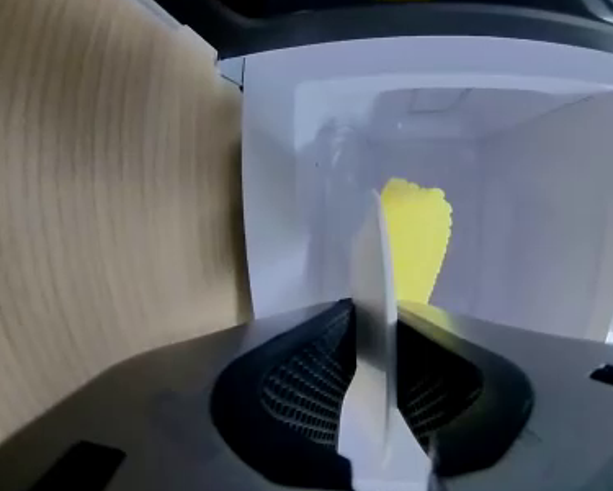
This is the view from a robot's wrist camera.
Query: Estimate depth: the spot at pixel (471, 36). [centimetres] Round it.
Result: Estimated at 5 centimetres.
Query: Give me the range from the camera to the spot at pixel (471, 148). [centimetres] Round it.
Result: Somewhere near 24 centimetres.
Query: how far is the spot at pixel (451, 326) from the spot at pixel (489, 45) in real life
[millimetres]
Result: That's roughly 105 millimetres.
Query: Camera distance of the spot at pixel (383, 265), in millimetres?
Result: Around 90 millimetres.
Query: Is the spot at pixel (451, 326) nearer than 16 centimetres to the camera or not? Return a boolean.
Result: True
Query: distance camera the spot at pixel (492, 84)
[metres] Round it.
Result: Roughly 0.08 metres from the viewpoint.
